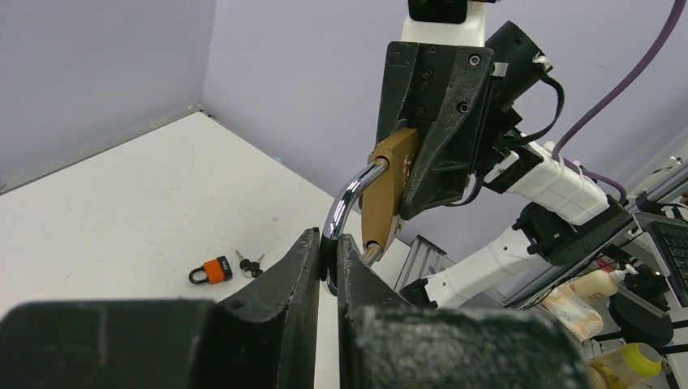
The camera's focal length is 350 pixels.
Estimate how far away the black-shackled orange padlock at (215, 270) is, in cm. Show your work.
True span ≈ 7.4 cm
Edges: (189, 279), (230, 266)
Apparent span = √((230 - 189)² + (279 - 266)²) = 43 px
Distance from the camera = focal length · true span / apparent span = 350 · 7.4 / 43 = 60.2 cm
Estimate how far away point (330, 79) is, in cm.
84.2
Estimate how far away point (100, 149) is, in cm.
77.6
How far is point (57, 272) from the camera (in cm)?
55.9
